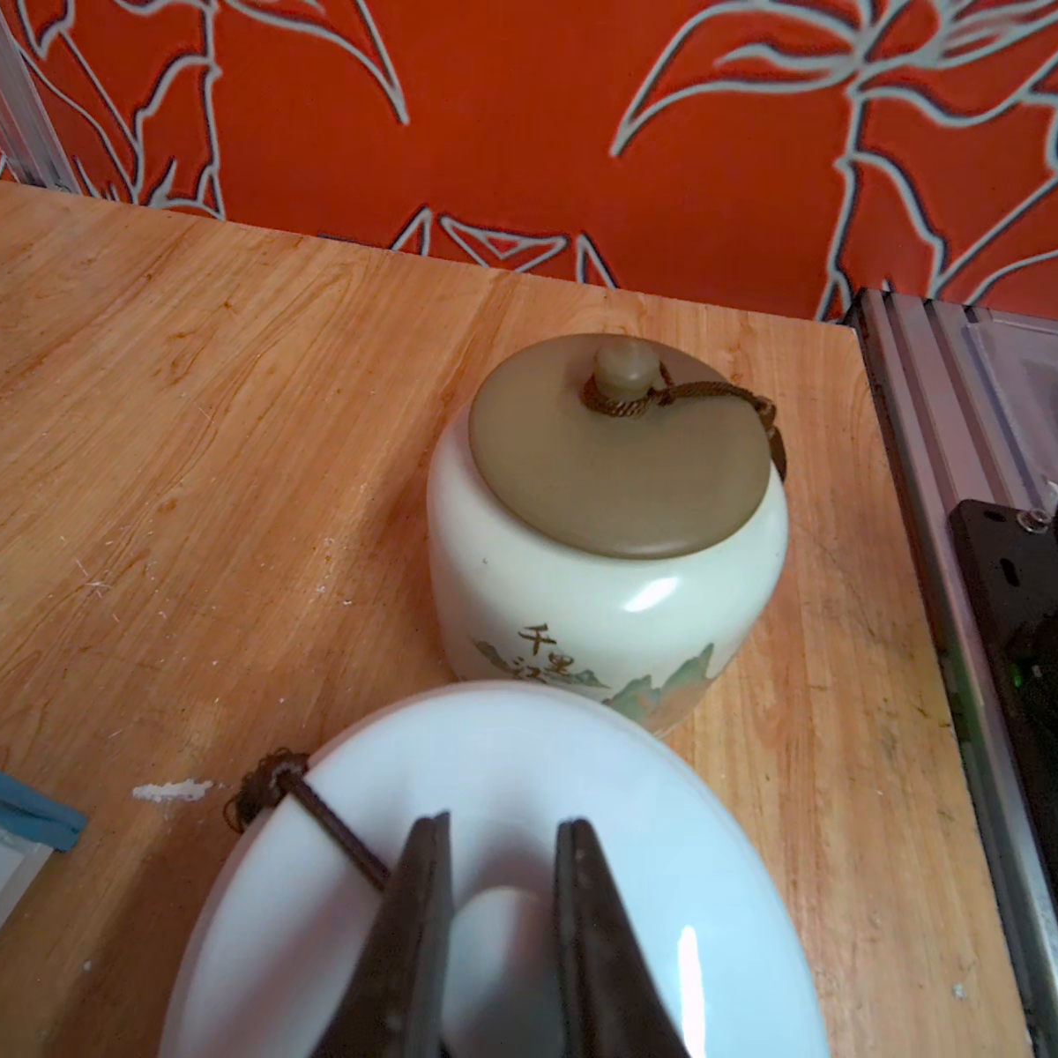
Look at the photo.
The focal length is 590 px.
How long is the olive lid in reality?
0.095 m.
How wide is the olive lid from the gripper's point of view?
0.064 m.
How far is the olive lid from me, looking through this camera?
0.176 m.
